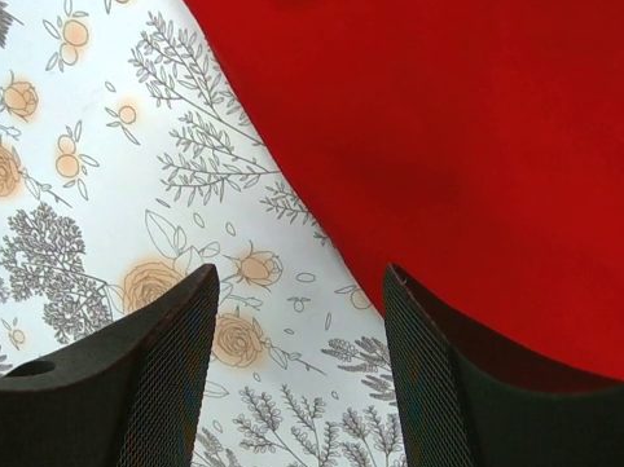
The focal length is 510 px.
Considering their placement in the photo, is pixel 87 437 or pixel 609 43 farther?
pixel 609 43

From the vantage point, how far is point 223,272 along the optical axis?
0.760 ft

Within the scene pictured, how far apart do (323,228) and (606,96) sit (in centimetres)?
11.4

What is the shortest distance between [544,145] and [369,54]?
72 mm

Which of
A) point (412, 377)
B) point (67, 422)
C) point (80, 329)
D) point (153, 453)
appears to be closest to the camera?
point (67, 422)

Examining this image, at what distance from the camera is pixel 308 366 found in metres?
0.233

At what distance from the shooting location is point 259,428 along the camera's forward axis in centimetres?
24.8

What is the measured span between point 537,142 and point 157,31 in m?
0.160

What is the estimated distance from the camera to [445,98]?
0.187 metres

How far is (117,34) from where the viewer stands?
0.708 feet

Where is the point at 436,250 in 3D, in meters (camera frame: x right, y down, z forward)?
(0.049, 0.006, 0.201)

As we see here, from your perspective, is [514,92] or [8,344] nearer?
[514,92]

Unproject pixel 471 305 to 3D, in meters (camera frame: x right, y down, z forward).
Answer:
(0.063, 0.028, 0.203)

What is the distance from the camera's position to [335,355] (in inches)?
9.02

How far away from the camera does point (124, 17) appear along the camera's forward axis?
8.39 inches

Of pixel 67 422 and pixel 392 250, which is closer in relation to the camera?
pixel 67 422

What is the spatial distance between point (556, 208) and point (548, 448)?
15.1 cm

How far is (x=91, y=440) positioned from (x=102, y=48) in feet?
0.659

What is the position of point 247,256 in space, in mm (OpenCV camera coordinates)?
(-29, 10, 227)

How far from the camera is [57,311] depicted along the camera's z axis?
0.260m

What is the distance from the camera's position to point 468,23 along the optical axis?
18.0cm

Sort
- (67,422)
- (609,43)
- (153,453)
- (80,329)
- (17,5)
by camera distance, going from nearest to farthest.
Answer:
1. (67,422)
2. (153,453)
3. (609,43)
4. (17,5)
5. (80,329)
